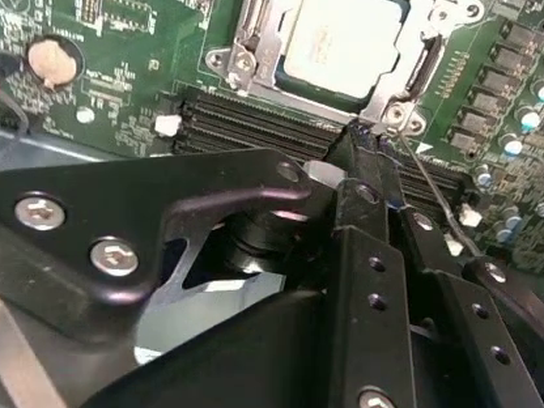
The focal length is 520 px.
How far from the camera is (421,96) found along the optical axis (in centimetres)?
22.4

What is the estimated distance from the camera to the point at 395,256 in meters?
0.10

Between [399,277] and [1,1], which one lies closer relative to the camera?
[399,277]

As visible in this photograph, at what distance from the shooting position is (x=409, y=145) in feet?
0.78

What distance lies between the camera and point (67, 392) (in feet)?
0.21

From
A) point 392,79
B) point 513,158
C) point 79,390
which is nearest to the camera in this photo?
point 79,390

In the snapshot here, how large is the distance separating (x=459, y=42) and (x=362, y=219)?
136mm

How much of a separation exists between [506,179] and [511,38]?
0.242ft

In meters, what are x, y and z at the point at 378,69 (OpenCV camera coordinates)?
(0.045, -0.056, 0.213)

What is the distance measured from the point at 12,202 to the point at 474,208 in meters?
0.21

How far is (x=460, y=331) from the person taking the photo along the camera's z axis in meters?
0.08

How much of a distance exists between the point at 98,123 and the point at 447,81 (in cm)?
16.1

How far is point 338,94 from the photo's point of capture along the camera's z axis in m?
0.23

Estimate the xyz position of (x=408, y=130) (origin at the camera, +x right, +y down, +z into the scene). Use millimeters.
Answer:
(63, -34, 234)

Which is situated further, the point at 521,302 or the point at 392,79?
the point at 392,79

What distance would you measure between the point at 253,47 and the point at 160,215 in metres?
0.15

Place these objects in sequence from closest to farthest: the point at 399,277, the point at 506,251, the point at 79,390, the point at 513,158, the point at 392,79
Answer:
the point at 79,390
the point at 399,277
the point at 392,79
the point at 513,158
the point at 506,251

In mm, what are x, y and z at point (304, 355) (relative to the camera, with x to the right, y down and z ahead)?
(5, 22, 75)

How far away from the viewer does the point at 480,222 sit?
0.26 m

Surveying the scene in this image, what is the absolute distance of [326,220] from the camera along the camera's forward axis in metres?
0.11

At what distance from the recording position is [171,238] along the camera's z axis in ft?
0.29

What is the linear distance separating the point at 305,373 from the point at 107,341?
0.088 feet

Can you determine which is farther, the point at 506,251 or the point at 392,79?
the point at 506,251
